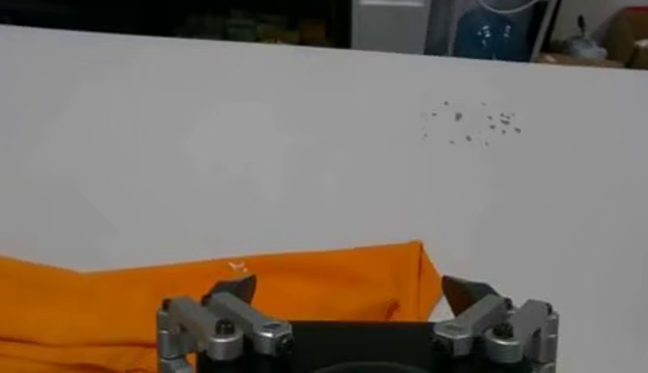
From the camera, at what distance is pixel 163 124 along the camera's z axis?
0.517 m

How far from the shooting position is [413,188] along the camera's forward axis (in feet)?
1.404

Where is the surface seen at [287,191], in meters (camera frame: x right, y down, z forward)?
(-0.037, 0.004, 0.430)

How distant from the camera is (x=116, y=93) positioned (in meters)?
0.569

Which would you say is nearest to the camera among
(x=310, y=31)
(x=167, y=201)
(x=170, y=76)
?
(x=167, y=201)

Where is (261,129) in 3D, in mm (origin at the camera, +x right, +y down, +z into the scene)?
(-74, -69, 505)

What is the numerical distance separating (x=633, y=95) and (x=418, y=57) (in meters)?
0.284

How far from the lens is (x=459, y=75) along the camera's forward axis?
579 mm

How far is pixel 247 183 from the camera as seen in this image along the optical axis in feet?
1.446

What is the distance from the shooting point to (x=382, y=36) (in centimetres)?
166.7

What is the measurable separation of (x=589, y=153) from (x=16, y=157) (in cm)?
64.4

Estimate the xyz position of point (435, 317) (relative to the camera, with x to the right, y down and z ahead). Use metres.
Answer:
(0.087, 0.102, 0.330)

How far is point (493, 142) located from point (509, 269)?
0.173m

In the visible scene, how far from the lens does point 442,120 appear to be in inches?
20.00

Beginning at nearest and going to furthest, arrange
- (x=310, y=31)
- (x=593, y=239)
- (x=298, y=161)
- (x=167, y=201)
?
(x=593, y=239), (x=167, y=201), (x=298, y=161), (x=310, y=31)

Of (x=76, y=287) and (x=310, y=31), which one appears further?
(x=310, y=31)

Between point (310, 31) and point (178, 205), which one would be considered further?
point (310, 31)

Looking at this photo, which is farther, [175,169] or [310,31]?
[310,31]

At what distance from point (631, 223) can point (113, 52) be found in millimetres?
714

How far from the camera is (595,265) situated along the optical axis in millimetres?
357

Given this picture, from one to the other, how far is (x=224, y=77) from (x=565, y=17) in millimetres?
1831

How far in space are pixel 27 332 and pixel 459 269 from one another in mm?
347

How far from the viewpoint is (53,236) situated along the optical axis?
397mm
